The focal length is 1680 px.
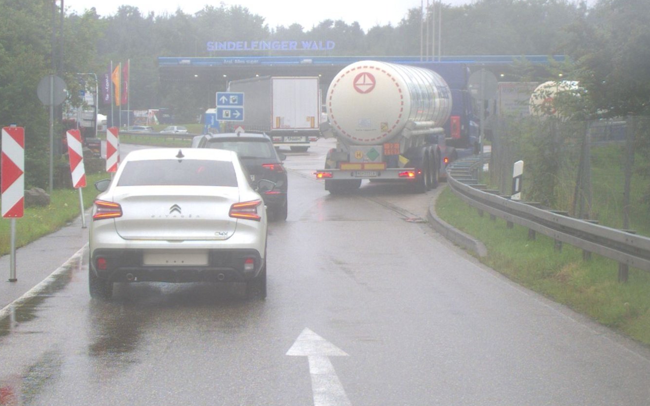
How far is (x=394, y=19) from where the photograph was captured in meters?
40.6

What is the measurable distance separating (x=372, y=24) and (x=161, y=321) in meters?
25.9

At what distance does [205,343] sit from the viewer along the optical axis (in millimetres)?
15538

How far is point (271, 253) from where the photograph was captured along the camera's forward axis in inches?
622

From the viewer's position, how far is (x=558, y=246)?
23039 millimetres

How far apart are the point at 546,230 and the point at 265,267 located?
27.9ft

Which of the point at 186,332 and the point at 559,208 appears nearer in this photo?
the point at 186,332

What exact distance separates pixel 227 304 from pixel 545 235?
885 cm

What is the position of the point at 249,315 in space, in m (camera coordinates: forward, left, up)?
(15.56, 0.70, -1.04)

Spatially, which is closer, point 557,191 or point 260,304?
point 260,304

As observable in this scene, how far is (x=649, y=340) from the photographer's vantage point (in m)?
14.1

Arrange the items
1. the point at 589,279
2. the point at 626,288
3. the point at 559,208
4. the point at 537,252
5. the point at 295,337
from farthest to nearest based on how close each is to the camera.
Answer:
the point at 559,208 → the point at 537,252 → the point at 589,279 → the point at 626,288 → the point at 295,337

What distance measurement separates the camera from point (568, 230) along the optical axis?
2324 centimetres

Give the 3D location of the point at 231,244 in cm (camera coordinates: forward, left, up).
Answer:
(1558, 87, -39)

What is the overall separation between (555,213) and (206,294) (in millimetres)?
8978

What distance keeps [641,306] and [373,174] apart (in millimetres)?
24645

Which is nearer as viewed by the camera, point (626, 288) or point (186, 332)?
point (186, 332)

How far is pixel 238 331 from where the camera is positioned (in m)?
15.5

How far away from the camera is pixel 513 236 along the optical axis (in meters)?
24.1

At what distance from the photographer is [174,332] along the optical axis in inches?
607

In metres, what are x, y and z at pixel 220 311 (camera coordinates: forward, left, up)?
(15.62, 0.98, -1.00)

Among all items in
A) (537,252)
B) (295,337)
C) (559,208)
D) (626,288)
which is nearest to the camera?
(295,337)

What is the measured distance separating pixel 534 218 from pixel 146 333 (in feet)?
23.0
